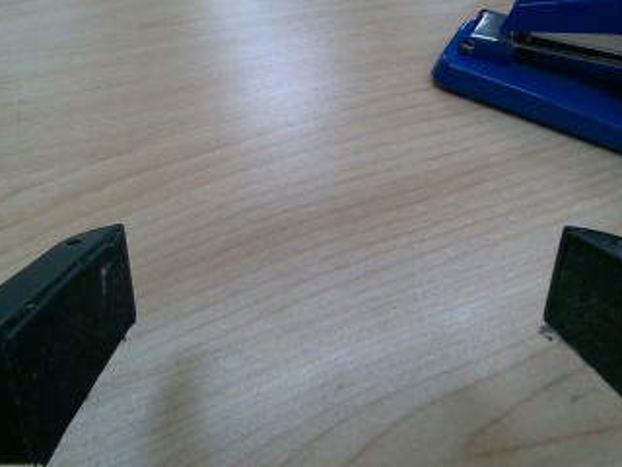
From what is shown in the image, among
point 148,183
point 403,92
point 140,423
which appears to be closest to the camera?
point 140,423

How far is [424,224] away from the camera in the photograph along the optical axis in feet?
0.462

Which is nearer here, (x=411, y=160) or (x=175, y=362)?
(x=175, y=362)

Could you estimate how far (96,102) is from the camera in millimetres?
174

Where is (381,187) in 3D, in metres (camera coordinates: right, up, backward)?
(0.025, 0.016, -0.150)

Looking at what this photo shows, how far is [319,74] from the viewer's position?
0.189 meters

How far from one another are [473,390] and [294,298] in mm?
53

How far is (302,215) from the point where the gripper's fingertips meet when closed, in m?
0.032

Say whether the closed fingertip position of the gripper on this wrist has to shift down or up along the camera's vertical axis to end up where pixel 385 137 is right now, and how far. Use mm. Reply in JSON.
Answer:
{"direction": "up", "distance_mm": 40}

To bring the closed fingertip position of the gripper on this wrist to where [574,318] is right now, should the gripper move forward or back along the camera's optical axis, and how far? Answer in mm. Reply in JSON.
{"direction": "back", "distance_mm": 36}

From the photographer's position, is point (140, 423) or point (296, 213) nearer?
point (140, 423)

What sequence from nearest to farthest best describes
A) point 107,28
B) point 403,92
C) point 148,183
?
point 148,183
point 403,92
point 107,28

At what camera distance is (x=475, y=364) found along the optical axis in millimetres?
113

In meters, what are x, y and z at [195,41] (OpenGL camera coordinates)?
(-0.057, 0.094, -0.203)

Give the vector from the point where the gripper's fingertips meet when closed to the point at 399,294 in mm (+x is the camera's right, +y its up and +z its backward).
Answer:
(20, -16, -13)

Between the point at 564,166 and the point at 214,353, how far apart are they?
0.460 feet

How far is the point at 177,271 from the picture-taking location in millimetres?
127

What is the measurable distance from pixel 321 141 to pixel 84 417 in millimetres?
118

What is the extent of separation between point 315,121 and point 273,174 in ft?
0.109

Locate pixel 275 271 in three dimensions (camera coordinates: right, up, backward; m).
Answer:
(-0.011, -0.012, -0.128)

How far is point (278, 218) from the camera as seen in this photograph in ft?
0.461

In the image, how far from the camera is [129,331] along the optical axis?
115mm

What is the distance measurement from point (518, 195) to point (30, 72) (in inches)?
8.33

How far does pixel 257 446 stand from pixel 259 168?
0.303 ft

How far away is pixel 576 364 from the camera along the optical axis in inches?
4.49

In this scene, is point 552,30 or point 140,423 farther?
point 552,30

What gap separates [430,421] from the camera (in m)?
0.105
